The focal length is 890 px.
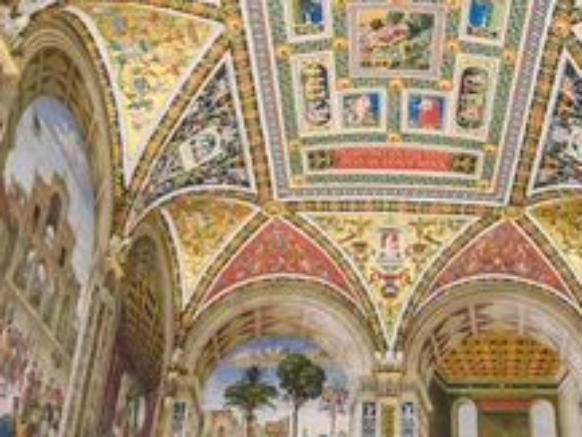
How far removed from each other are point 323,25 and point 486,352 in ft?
24.4

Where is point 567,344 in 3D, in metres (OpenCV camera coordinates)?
(5.29, 2.39, 16.39)

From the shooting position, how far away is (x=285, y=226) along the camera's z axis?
648 inches

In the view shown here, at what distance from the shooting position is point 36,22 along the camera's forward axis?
11.2 meters

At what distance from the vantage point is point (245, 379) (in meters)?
17.0

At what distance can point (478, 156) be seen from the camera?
15.0m

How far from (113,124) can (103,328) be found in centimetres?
296

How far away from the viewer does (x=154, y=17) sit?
41.9 feet

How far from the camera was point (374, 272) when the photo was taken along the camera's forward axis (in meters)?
16.6

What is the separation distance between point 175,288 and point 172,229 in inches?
43.1

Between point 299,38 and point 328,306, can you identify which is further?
point 328,306

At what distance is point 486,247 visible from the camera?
640 inches

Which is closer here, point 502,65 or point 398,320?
point 502,65

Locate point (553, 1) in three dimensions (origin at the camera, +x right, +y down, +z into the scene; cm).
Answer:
(358, -291, 1217)

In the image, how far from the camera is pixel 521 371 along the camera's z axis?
662 inches

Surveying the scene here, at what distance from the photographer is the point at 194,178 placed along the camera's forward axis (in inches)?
594

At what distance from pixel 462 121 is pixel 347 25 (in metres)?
2.59

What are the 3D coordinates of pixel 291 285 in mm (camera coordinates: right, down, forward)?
(29, 1307, 17115)

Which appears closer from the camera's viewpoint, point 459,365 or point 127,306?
point 127,306

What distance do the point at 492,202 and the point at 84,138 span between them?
6953 mm

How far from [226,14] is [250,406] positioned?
734 cm
